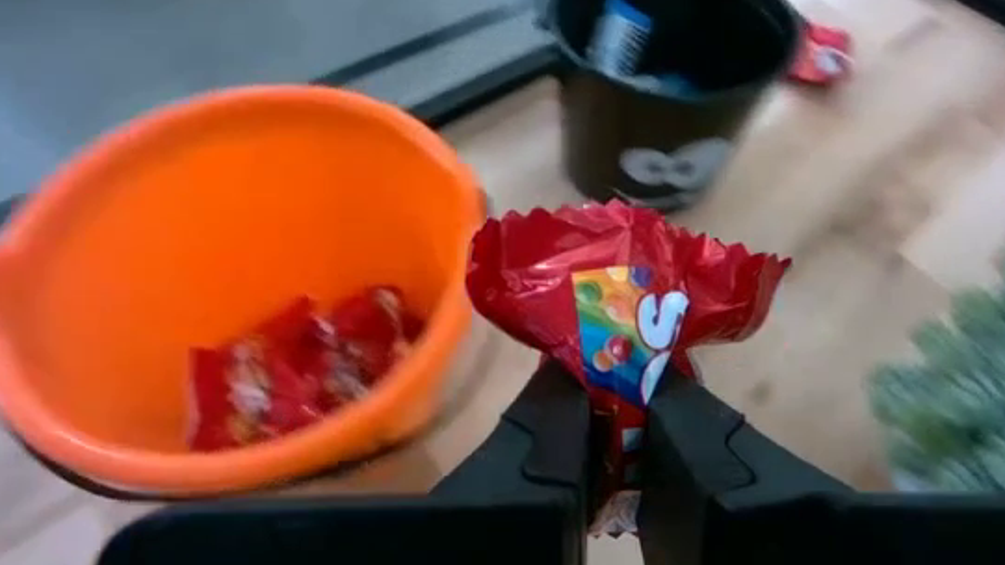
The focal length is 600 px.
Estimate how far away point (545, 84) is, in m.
0.47
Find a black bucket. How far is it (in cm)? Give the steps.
Pixel: (647, 136)
Opposite edges: (548, 3), (739, 131)
Size in the image = √((739 − 548)² + (131 − 3)²) = 230 px
Real size ≈ 13.2 cm
Distance = focal length × real size / size in the image = 600 × 13.2 / 230 = 34.4 cm
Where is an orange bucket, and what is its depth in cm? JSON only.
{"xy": [272, 194], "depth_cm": 28.4}
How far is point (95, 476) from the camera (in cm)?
16.8
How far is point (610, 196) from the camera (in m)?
0.39
